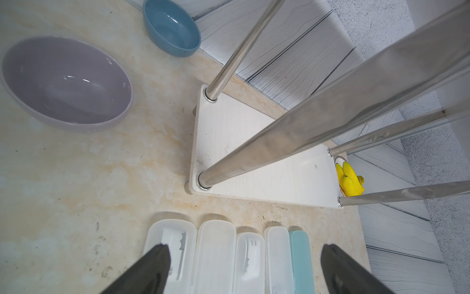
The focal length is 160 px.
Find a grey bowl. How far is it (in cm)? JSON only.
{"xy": [66, 83], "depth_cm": 22.4}
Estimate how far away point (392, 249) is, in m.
0.663
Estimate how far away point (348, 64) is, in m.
0.493
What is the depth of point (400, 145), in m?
0.733
